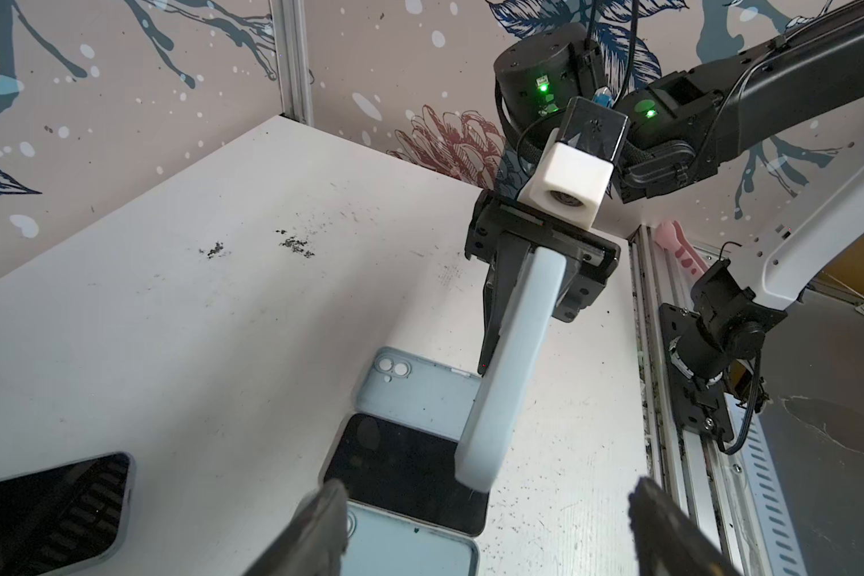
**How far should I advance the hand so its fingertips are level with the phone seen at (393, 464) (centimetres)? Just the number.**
18.4

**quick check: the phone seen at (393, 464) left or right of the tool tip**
left

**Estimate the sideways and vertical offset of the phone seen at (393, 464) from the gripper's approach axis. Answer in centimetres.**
left: 8.4; down: 21.8

